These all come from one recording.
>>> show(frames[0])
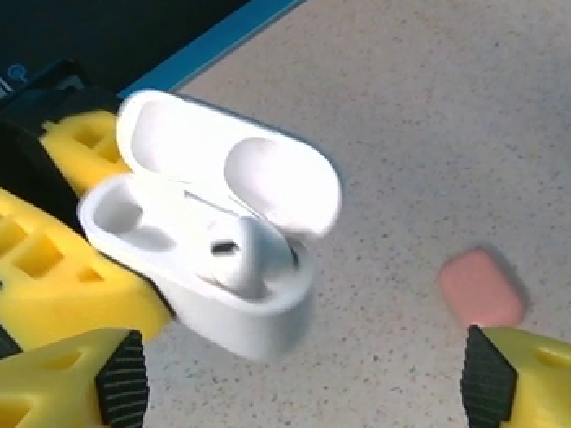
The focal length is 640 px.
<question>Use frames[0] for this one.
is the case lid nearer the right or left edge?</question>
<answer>Left</answer>
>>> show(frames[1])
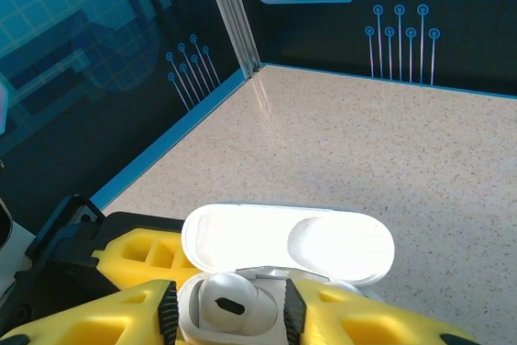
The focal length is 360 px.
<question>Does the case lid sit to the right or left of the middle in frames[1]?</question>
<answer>Right</answer>
